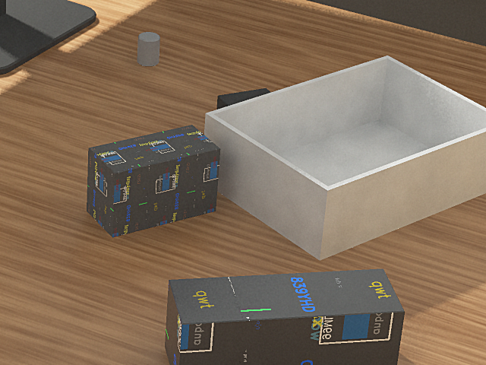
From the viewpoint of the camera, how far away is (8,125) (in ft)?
5.917

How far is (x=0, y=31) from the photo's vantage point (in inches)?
78.16

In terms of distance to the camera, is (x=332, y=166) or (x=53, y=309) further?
(x=332, y=166)

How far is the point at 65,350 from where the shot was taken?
1451mm

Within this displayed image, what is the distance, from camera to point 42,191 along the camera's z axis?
168.6cm

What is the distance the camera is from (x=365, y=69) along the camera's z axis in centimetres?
181.8

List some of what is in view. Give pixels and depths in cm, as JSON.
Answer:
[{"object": "box", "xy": [152, 180], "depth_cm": 161.1}, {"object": "bin", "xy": [346, 145], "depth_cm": 181.3}]

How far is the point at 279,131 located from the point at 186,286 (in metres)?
0.385

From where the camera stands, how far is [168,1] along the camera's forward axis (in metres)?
2.122

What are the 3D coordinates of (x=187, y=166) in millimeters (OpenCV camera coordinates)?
(-54, -15, 1627)

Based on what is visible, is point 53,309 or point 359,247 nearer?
point 53,309

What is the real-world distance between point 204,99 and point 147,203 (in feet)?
0.973

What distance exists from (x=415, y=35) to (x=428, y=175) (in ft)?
1.504

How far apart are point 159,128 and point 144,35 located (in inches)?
6.82

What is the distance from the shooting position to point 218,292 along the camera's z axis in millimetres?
1418

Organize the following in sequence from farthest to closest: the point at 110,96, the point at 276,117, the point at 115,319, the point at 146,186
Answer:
the point at 110,96, the point at 276,117, the point at 146,186, the point at 115,319

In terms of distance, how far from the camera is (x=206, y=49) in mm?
2006

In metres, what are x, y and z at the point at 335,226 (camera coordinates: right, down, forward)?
(0.090, 0.042, 1.602)
